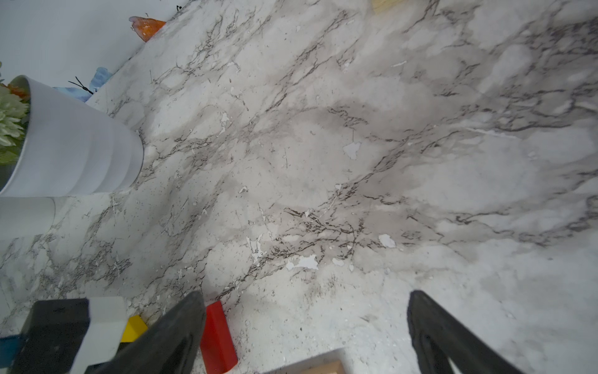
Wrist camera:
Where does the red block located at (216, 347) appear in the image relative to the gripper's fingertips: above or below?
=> below
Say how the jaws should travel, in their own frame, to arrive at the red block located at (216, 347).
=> 8.4 centimetres left / 13.7 centimetres down / 5.5 centimetres forward
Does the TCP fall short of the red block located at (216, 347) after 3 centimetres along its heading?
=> yep
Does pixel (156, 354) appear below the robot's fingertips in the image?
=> yep
